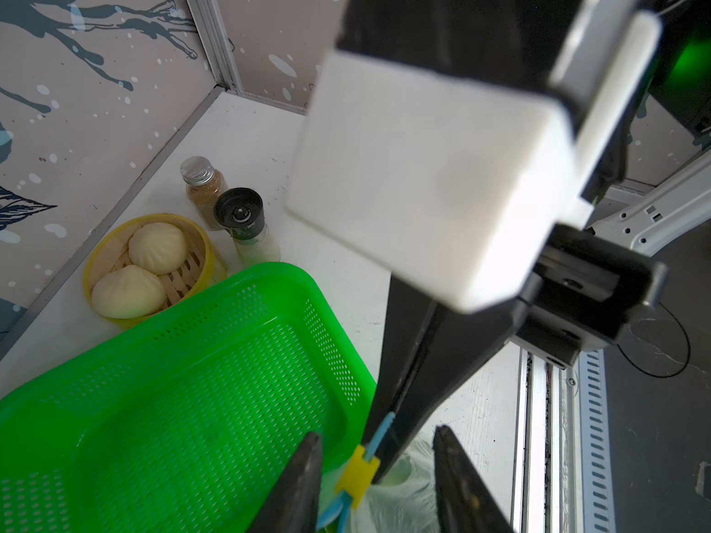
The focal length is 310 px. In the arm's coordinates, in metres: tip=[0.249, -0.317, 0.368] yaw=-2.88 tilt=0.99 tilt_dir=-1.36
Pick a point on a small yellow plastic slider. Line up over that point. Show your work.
Small yellow plastic slider: pixel (359, 474)
Going straight down, the gripper lands at: (372, 442)
Offset right in the image ~ -0.003 m
Offset up in the image ~ -0.008 m
Image right, in the arm's axes = (cos(yaw), sin(yaw)) = (cos(-2.88), sin(-2.88)) = (-0.966, -0.259)
Image up, in the arm's axes = (-sin(yaw), cos(yaw)) = (0.259, -0.966)
Move = offset right * image right + offset up * image up = -0.003 * (-0.966, -0.259) + (-0.008) * (0.259, -0.966) = (0.001, 0.009) m
Goal = tip + move = (0.249, -0.317) + (0.001, 0.009) = (0.250, -0.308) m
Distance to move = sqrt(0.001**2 + 0.009**2) = 0.009 m
Lined up before the move (within 0.02 m)? 0.009 < 0.02, so yes
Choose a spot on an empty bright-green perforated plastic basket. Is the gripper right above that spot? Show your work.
Empty bright-green perforated plastic basket: pixel (204, 388)
Going straight down, the gripper lands at: (372, 442)
Offset right in the image ~ -0.208 m
Offset up in the image ~ 0.073 m
Image right, in the arm's axes = (cos(yaw), sin(yaw)) = (cos(-2.88), sin(-2.88)) = (-0.966, -0.259)
Image up, in the arm's axes = (-sin(yaw), cos(yaw)) = (0.259, -0.966)
Move = offset right * image right + offset up * image up = -0.208 * (-0.966, -0.259) + 0.073 * (0.259, -0.966) = (0.220, -0.017) m
Goal = tip + move = (0.249, -0.317) + (0.220, -0.017) = (0.469, -0.334) m
Distance to move = sqrt(0.220**2 + (-0.017)**2) = 0.221 m
Lined up (within 0.02 m)? 0.221 >= 0.02, so no
